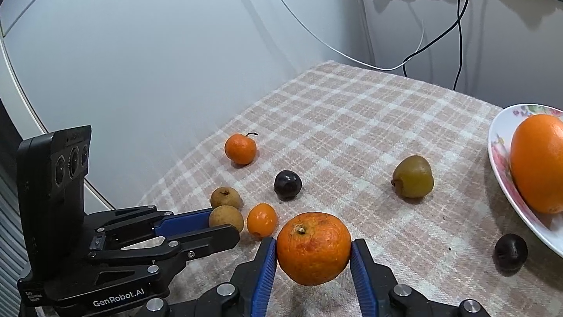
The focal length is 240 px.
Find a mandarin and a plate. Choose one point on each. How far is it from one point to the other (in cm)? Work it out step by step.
Mandarin: pixel (314, 247), depth: about 10.4 cm
Plate: pixel (500, 144), depth: about 14.9 cm
Gap in the image plane: about 16.5 cm
Depth gap = 14.9 - 10.4 = 4.5 cm
Total distance = sqrt(gap in the image plane^2 + depth gap^2) = sqrt(16.5^2 + 4.5^2) = 17.1 cm
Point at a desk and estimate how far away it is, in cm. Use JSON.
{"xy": [348, 113], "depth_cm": 27.8}
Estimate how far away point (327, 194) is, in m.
0.21
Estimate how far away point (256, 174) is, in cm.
25.1
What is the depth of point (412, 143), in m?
0.22
